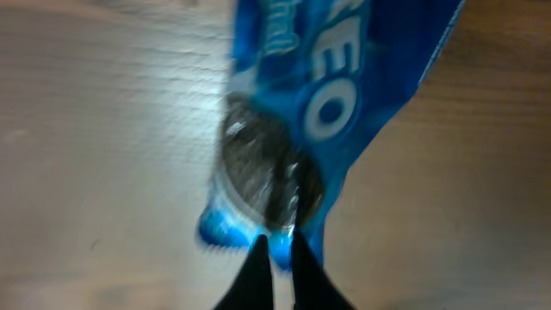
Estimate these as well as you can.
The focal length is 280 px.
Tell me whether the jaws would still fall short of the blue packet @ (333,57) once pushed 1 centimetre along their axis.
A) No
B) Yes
B
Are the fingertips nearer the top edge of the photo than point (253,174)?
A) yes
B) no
B
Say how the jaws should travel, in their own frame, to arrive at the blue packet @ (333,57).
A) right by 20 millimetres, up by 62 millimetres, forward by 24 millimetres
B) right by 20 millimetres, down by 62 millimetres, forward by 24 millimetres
A
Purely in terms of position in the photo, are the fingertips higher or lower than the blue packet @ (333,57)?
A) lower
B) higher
A
